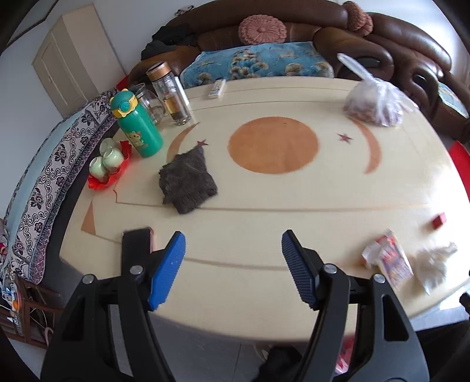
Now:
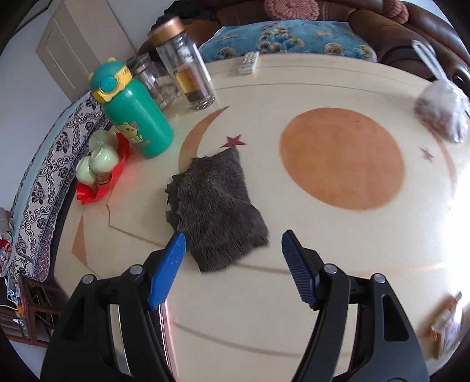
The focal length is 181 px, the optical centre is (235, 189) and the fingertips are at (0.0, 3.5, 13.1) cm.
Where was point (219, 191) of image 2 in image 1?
[190, 168]
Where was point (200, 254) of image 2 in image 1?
[178, 201]
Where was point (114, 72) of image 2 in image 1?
[128, 98]
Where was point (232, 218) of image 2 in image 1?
[196, 179]
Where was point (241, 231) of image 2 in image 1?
[200, 185]
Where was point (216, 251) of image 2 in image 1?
[187, 198]
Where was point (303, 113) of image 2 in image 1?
[248, 122]
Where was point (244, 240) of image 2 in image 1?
[202, 190]
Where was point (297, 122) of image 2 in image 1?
[242, 128]
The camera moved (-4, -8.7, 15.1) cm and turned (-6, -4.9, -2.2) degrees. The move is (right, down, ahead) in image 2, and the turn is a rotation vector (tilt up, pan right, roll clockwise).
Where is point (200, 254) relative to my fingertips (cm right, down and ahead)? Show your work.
In image 1: (178, 201)
Lens distortion: small
Corrected for the turn = (178, 201) rotated by (6, 4.9, 2.2) degrees = (195, 180)
Disparity in y = 180 − 254 = -74 px
Pixels from centre = 180 − 189 = -9 px
Depth = (focal length × move down − pixels from centre × move ahead) / disparity = (181 × (-8.7) − (-9) × 15.1) / (-74) = (-1574.7 − (-135.9)) / (-74) = -1438.8 / (-74) = 19.4 cm
Right of the camera ≈ -3.9 cm
Down from the camera ≈ 7.4 cm
Offset = (right, down, depth) − fingertips = (-3.9, 7.4, 19.4) − (0.0, 3.5, 13.1) = (-3.9, 3.9, 6.3) cm
Between the fingers? no
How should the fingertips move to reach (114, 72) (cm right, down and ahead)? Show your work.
In image 1: (128, 98)
Lens distortion: too large to triangulate
Estimated depth ≈ 17.2 cm
Right of the camera ≈ -17.0 cm
Down from the camera ≈ -16.4 cm
Offset = (right, down, depth) − fingertips = (-17.0, -16.4, 17.2) − (0.0, 3.5, 13.1) = (-17.0, -19.9, 4.1) cm
Between the fingers? no
